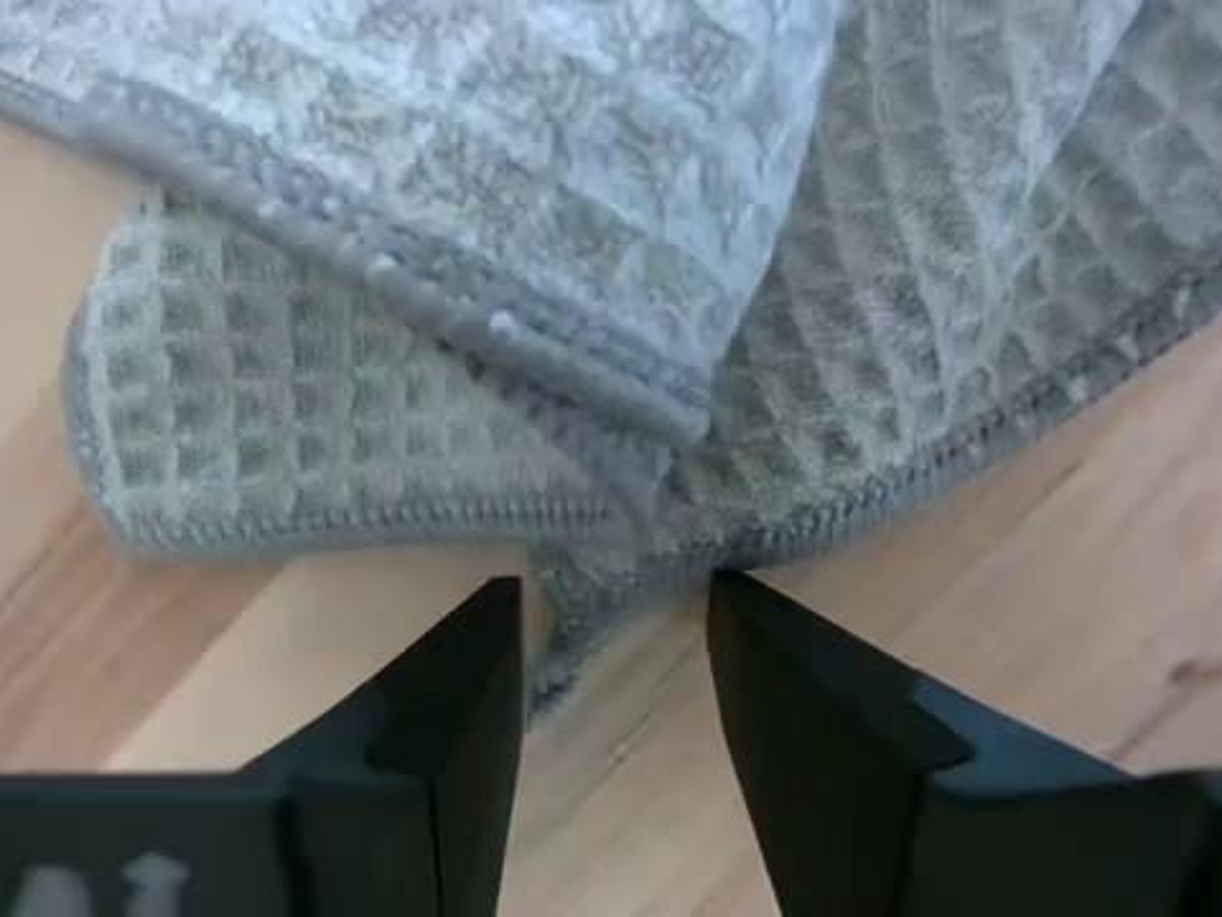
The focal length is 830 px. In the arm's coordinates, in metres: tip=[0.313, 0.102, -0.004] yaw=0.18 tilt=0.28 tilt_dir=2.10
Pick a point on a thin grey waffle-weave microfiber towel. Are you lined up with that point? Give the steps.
Thin grey waffle-weave microfiber towel: at (1067, 164)
Where the gripper would land: (611, 609)
Gap right in the picture ≈ 0.053 m
Gap up in the picture ≈ 0.055 m
Picture right, in the arm's axes = (cos(yaw), sin(yaw)) = (cos(0.18), sin(0.18)) = (0.984, 0.179)
Picture up, in the arm's axes = (-sin(yaw), cos(yaw)) = (-0.179, 0.984)
Move = gap right × picture right + gap up × picture up = 0.053 × (0.984, 0.179) + 0.055 × (-0.179, 0.984) = (0.042, 0.064) m
New position = tip + move = (0.313, 0.102) + (0.042, 0.064) = (0.355, 0.166) m
Length of the move = √(0.042² + 0.064²) = 0.077 m
Lined up (within 0.02 m)? 0.077 ≥ 0.02, so no
